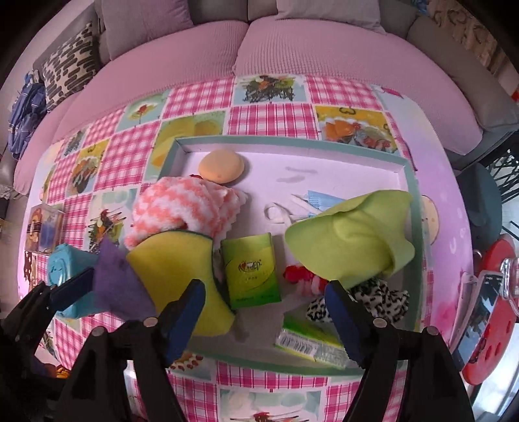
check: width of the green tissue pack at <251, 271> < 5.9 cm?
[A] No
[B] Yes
B
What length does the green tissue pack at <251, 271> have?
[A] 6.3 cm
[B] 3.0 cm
A
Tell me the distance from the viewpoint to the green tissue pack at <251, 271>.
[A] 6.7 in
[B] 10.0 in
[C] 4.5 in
A
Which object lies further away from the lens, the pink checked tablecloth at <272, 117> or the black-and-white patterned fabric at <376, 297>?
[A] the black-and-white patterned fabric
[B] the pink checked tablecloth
B
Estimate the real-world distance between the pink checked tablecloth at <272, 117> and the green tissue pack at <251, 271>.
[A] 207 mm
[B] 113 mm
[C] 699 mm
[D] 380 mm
A
